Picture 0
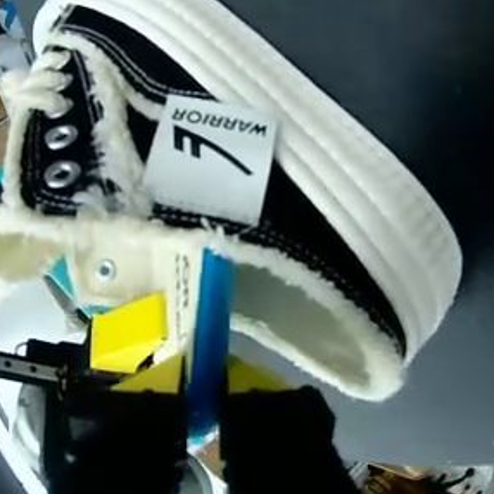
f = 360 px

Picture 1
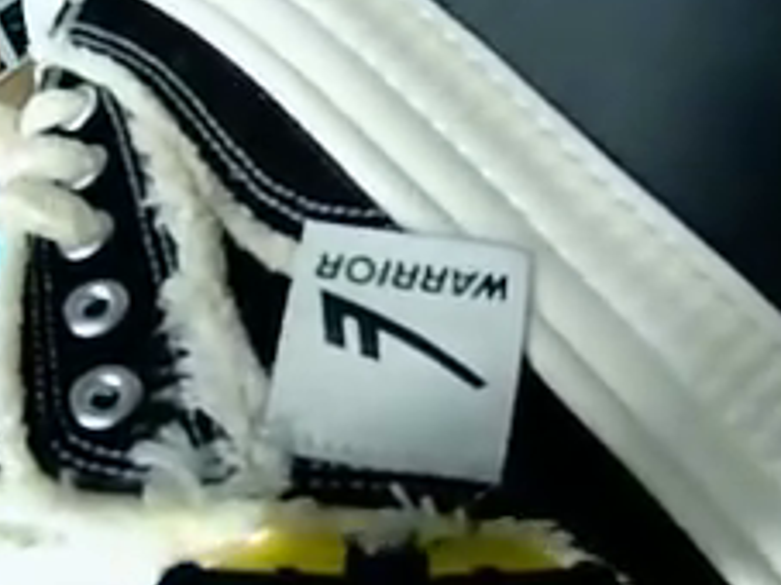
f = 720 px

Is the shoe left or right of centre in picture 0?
right
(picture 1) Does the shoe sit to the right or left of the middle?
left
